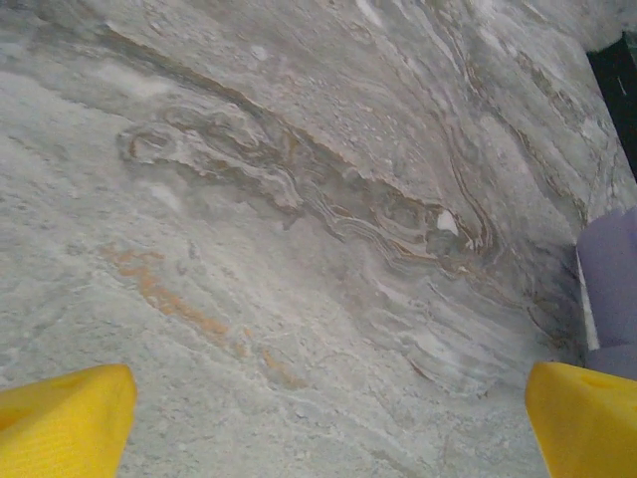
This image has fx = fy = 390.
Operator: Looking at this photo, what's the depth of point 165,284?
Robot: 19.3 centimetres
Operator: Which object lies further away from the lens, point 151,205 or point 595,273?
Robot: point 595,273
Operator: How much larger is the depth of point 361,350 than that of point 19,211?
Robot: 6.8 centimetres
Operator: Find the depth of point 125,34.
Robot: 21.0 centimetres
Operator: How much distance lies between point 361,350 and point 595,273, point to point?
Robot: 23.2 centimetres
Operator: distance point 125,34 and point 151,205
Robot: 9.7 centimetres
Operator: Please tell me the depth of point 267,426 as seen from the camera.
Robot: 20.1 centimetres
